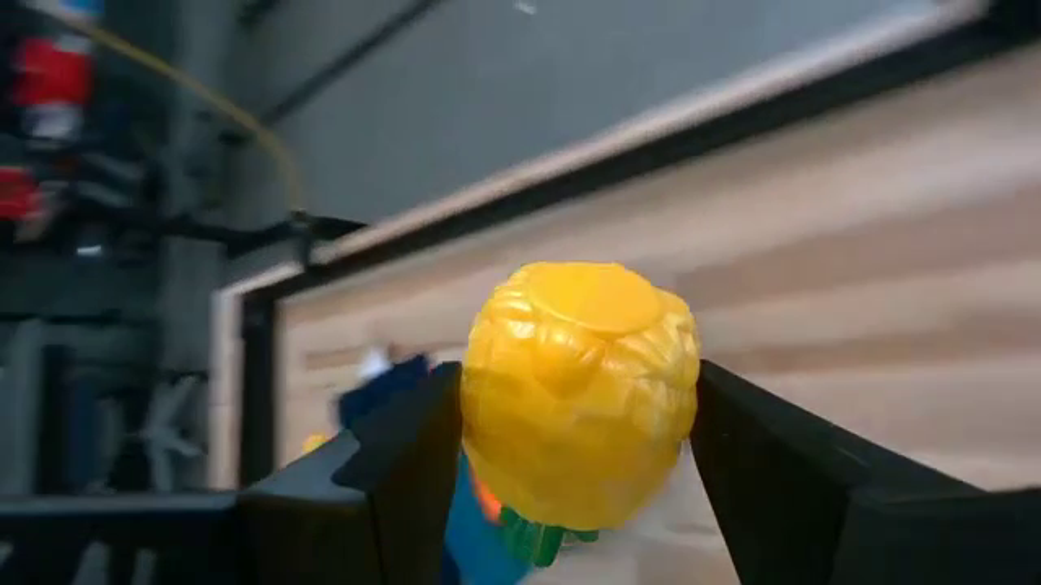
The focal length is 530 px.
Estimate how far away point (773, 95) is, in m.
0.31
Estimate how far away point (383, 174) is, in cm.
201.7
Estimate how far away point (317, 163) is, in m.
2.34
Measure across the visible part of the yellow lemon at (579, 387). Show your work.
Real size ~ 4.9 cm
Endpoints: (569, 529), (588, 264)
Apparent size = sqrt((588 - 569)**2 + (529 - 264)**2) = 266 px
